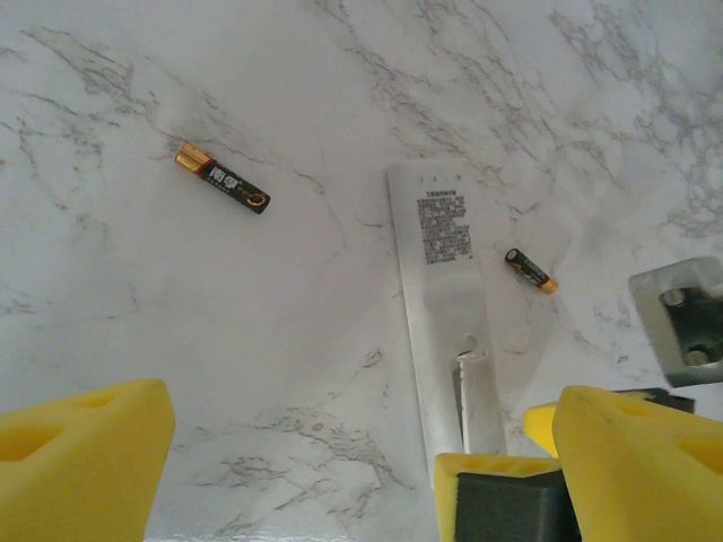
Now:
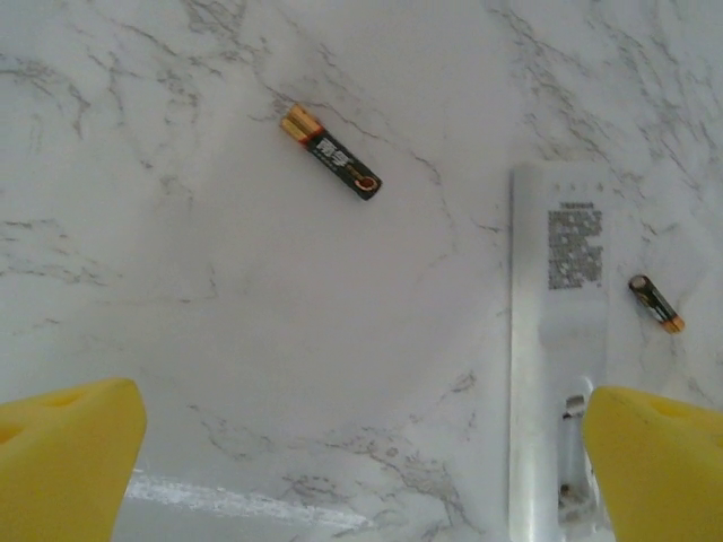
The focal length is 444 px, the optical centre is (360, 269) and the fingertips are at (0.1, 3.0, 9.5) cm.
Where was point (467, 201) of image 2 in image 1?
[349, 204]
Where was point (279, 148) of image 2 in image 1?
[177, 180]
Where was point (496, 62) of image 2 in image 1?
[357, 90]
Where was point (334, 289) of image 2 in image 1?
[243, 292]
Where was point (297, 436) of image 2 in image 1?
[229, 423]
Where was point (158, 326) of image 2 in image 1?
[89, 342]
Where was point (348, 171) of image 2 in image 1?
[239, 191]
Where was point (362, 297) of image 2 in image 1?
[268, 296]
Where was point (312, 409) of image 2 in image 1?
[239, 398]
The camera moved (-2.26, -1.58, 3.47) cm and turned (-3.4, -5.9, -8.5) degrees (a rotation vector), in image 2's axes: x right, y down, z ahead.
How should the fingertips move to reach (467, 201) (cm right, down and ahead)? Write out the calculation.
In image 1: (349, 204)
Lens distortion: small
Without the rotation = (349, 204) rotated by (3.4, 5.9, 8.5) degrees = (407, 179)
Disparity in x = 407 - 467 = -60 px
Pixels from centre = 407 - 360 = 47 px
Depth = (focal length * move right - pixels from centre * move ahead) / disparity = (444 * (-2.26) - 47 * 3.47) / (-60) = (-1003.44 - 163.09) / (-60) = -1166.53 / (-60) = 19.4 cm
Right of the camera = (x - centre x) * depth / focal length = (467 - 360) * 19.4 / 444 = 4.7 cm
Down from the camera = (y - centre y) * depth / focal length = (201 - 269) * 19.4 / 444 = -3.0 cm
From the fingertips = (right, down, depth) - fingertips = (4.7, -3.0, 19.4) - (0.1, 3.0, 9.5) = (4.6, -6.0, 9.9) cm
Would closing now pinch that exact spot? no
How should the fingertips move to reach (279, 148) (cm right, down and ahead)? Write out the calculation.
In image 1: (177, 180)
Lens distortion: small
Without the rotation = (177, 180) rotated by (3.4, 5.9, 8.5) degrees = (243, 133)
Disparity in x = 243 - 279 = -36 px
Pixels from centre = 243 - 360 = -117 px
Depth = (focal length * move right - pixels from centre * move ahead) / disparity = (444 * (-2.26) - (-117) * 3.47) / (-36) = (-1003.44 - (-405.99)) / (-36) = -597.45 / (-36) = 16.6 cm
Right of the camera = (x - centre x) * depth / focal length = (279 - 360) * 16.6 / 444 = -3.0 cm
Down from the camera = (y - centre y) * depth / focal length = (148 - 269) * 16.6 / 444 = -4.5 cm
From the fingertips = (right, down, depth) - fingertips = (-3.0, -4.5, 16.6) - (0.1, 3.0, 9.5) = (-3.1, -7.5, 7.1) cm
Would closing now pinch that exact spot? no
